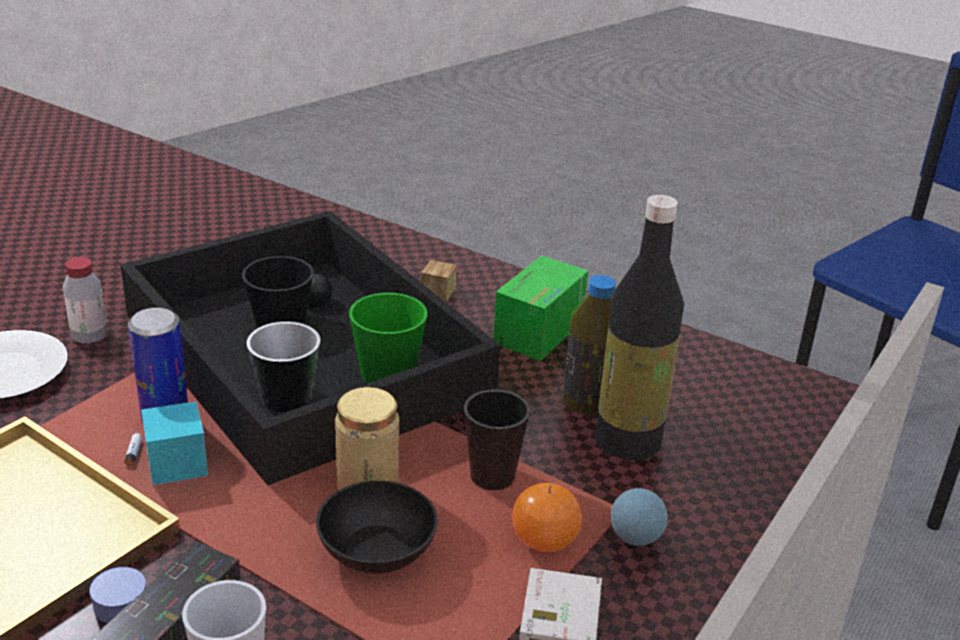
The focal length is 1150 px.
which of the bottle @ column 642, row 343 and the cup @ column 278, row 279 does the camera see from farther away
the cup
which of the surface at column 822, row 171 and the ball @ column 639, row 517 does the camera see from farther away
the surface at column 822, row 171
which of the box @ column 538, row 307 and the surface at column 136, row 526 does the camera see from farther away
the box @ column 538, row 307
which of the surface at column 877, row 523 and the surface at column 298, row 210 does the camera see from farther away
the surface at column 877, row 523
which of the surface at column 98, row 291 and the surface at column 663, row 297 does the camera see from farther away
the surface at column 98, row 291
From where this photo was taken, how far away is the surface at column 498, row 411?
Maybe 123cm.
